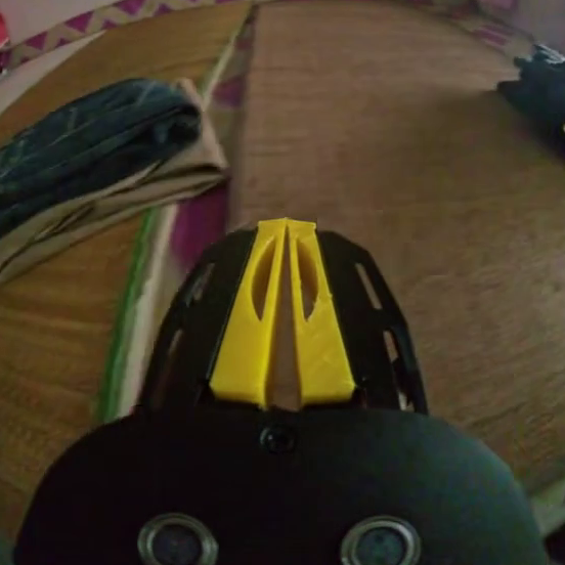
Query: I'd like the distance from the camera to the spot at pixel (497, 361).
Result: About 9.0in.
Query: So how far away from us is the spot at pixel (507, 159) in this picture?
Result: About 13.9in.
Query: What's the camera's distance to the spot at pixel (418, 185)?
Result: About 13.4in.
Query: camera to the spot at pixel (498, 87) distance pls
Result: About 17.5in.
Query: How far is the spot at pixel (511, 286) from me, looking through this camera?
Result: About 10.3in.
Query: Between the spot at pixel (379, 139) and the spot at pixel (511, 286), how far is it?
Result: About 11.1in.
Query: Depth estimate for the spot at pixel (379, 139), please.
Result: About 15.3in.
Query: how far between the spot at pixel (206, 153) and the spot at pixel (507, 159)
Result: About 18.5in.
